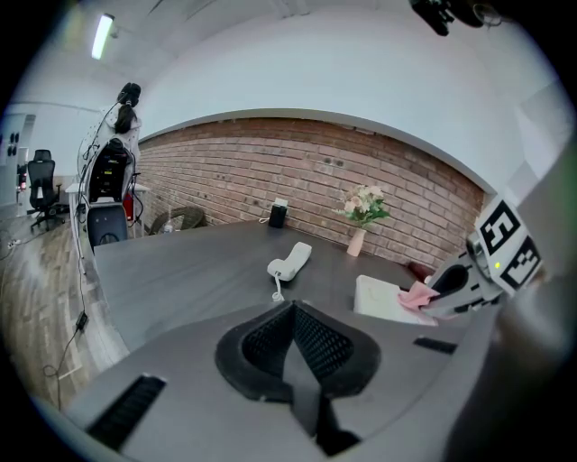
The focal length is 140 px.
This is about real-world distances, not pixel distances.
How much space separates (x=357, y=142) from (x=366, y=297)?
0.81 m

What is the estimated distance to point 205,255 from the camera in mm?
283

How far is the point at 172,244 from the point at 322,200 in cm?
71.3

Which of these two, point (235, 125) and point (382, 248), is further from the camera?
point (235, 125)

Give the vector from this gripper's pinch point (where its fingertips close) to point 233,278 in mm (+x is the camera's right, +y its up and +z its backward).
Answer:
(-118, -37, -134)

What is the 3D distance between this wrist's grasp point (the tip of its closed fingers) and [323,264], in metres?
0.33

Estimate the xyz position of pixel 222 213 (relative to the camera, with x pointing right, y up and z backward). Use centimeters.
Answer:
(-52.6, 14.4, -98.8)

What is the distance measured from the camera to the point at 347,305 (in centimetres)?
24.6

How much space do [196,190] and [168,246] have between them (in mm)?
1054

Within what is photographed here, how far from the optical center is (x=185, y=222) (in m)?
1.02

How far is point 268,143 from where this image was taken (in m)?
0.80

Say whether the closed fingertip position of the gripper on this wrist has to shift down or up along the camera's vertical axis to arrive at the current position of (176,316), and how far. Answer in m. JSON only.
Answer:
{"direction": "down", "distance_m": 0.055}

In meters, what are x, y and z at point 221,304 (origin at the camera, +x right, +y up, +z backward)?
(-0.102, -0.109, -0.176)

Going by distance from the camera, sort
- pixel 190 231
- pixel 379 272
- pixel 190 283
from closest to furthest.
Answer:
pixel 190 283 < pixel 190 231 < pixel 379 272

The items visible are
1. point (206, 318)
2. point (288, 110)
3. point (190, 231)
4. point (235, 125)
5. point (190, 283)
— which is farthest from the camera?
point (235, 125)

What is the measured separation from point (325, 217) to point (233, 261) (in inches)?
23.42

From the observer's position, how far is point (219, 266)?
0.27 meters

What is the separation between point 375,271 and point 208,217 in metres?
1.20

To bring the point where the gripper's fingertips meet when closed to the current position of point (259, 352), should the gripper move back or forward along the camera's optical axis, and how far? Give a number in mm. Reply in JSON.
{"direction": "back", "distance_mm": 51}

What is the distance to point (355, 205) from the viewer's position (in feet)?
1.62

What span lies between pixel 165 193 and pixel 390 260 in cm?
222.4

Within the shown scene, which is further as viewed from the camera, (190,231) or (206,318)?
(190,231)

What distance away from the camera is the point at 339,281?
1.108 feet

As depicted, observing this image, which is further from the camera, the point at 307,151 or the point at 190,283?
the point at 307,151

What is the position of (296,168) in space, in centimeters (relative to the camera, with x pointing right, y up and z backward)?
(3.8, 38.5, -77.5)

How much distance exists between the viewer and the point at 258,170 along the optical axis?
85.1 cm

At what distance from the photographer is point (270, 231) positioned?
2.077 ft
